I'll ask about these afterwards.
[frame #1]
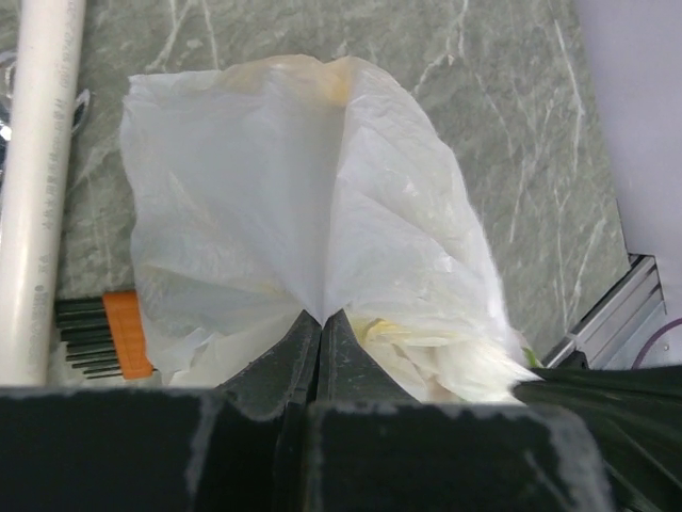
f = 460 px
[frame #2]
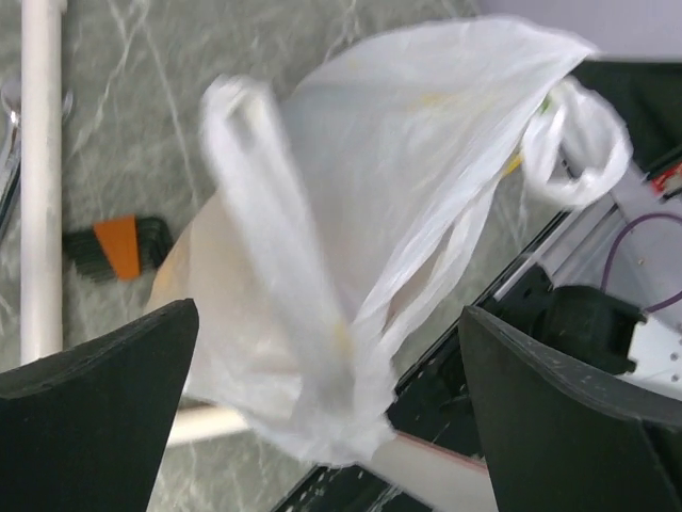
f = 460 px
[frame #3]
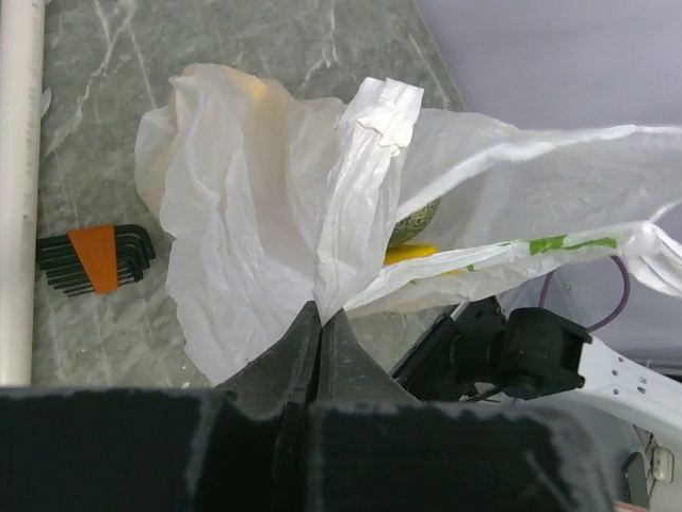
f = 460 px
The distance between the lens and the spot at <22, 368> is 294 millimeters.
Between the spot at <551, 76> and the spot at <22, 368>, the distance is 648 millimeters.
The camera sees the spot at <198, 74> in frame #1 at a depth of 275 millimeters.
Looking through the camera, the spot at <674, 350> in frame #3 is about 692 millimeters away.
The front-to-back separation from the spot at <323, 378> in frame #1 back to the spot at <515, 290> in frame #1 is 367 millimeters.
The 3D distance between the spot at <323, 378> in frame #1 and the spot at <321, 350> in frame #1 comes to 16 millimeters.
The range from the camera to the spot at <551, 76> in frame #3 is 600 millimeters.
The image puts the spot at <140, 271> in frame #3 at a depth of 357 millimeters.
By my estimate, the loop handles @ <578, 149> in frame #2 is 240 millimeters from the camera.
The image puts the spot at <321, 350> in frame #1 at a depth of 101 millimeters.
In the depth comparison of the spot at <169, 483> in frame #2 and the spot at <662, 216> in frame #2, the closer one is the spot at <169, 483> in frame #2.
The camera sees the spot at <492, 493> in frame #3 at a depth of 30 millimeters.
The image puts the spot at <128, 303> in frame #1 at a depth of 260 millimeters.
